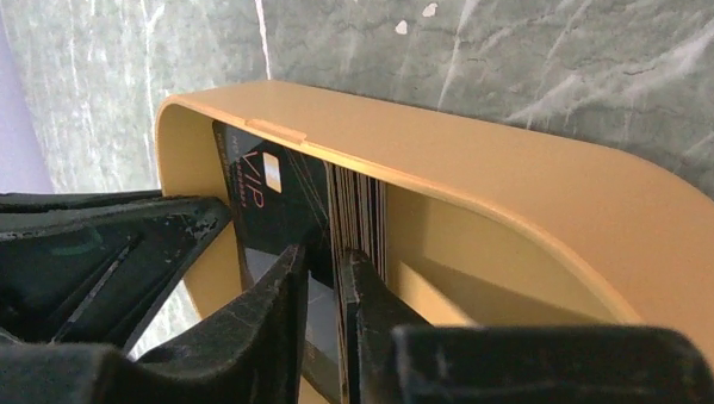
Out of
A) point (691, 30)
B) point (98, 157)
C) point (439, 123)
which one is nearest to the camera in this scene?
point (691, 30)

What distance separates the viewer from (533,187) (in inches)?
3.63

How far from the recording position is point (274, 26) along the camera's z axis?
0.18 metres

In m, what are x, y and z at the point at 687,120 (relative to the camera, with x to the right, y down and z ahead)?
(0.063, -0.015, 0.098)

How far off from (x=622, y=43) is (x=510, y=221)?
0.159ft

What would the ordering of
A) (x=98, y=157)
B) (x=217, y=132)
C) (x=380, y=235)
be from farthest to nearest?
(x=98, y=157), (x=217, y=132), (x=380, y=235)

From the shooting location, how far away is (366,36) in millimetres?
153

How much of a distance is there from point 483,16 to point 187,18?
15.6 cm

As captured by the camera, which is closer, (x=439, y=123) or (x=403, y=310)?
(x=403, y=310)

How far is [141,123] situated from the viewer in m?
0.32

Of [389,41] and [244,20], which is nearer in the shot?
[389,41]

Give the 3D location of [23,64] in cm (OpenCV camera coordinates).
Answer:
(-34.6, -14.2, 52.3)

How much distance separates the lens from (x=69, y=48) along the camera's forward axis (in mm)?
383

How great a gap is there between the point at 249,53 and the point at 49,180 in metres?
0.53

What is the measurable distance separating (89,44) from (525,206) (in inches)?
13.67

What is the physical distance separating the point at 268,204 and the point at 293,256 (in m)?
0.04

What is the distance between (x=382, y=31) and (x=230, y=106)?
0.05 metres

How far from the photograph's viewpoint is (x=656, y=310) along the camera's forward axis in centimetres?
7.4

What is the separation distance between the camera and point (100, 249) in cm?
18.0

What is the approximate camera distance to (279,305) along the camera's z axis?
102 mm

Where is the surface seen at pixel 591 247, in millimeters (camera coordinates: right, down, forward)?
(35, 7, 79)

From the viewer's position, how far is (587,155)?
4.13 inches

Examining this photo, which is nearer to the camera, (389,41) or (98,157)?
(389,41)
